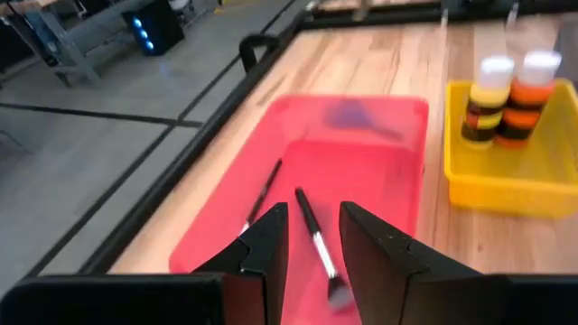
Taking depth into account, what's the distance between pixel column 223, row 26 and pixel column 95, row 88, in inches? 63
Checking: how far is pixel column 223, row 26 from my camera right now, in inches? 139
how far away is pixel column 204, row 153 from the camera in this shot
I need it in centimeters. 45
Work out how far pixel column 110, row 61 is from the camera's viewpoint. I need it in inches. 141
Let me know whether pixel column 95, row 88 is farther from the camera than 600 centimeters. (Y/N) N
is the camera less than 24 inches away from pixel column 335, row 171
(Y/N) Y
